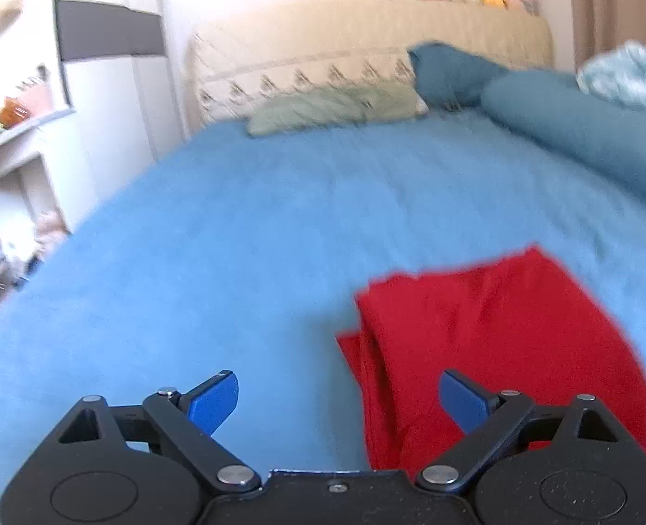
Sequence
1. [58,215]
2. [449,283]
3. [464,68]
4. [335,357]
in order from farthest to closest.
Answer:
[464,68] > [58,215] > [449,283] > [335,357]

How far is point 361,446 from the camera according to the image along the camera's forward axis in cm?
17.5

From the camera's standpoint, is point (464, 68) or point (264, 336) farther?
point (464, 68)

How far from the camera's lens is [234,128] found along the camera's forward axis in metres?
1.29

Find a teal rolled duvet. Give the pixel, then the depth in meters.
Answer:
[589, 130], 0.547 meters

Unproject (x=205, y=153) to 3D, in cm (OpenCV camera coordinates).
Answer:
(-35.3, -33.4, 95.9)

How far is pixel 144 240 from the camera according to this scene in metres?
0.46

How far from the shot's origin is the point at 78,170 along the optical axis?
786 millimetres

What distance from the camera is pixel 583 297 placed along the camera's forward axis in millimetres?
236

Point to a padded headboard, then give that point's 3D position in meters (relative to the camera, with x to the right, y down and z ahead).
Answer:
(370, 33), at (0.204, -1.066, 1.324)

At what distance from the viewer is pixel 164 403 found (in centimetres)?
8.8

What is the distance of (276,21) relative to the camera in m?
1.31

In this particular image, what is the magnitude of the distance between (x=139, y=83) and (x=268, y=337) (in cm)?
140.4

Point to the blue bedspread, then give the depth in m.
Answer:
(248, 234), 0.441 m

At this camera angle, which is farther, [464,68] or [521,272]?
[464,68]

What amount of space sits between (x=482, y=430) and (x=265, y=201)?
1.669 ft

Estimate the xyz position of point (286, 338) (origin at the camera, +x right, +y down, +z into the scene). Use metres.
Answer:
(-0.028, 0.058, 0.260)

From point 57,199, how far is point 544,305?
102.3 centimetres

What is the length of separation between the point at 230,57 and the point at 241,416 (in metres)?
1.64

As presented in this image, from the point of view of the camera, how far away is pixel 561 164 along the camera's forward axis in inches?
24.44

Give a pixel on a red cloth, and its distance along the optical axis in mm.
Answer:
(496, 345), 221 mm
